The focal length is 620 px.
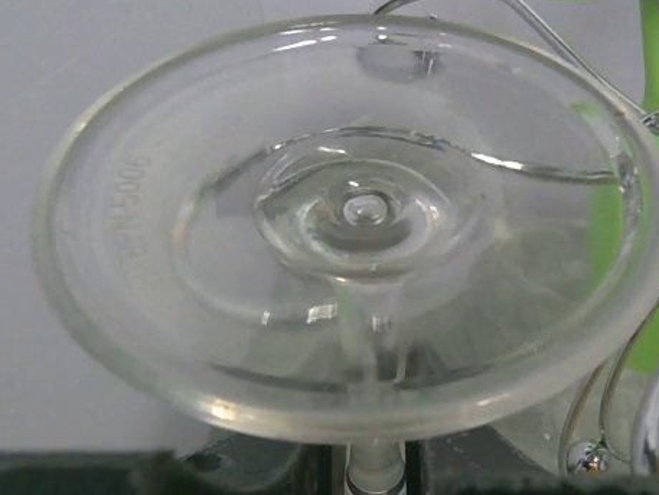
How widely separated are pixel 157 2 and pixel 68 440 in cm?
31.2

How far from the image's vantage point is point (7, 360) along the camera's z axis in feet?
1.14

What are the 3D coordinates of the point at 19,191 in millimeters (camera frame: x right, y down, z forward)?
(-165, -30, 360)

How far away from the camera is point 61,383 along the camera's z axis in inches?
15.07

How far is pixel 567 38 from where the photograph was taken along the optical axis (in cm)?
57.4

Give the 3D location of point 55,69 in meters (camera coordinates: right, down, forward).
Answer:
(-0.157, -0.102, 0.389)

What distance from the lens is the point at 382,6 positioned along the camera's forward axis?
1.975 feet

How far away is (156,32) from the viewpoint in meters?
0.48

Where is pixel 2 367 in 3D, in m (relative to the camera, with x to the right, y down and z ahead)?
(-0.169, 0.063, 0.344)

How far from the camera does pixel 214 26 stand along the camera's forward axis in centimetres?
55.5

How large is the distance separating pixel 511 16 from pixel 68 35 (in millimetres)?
381

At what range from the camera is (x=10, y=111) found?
35.7 centimetres

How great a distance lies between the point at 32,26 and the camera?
1.225 feet

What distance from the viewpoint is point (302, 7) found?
623mm
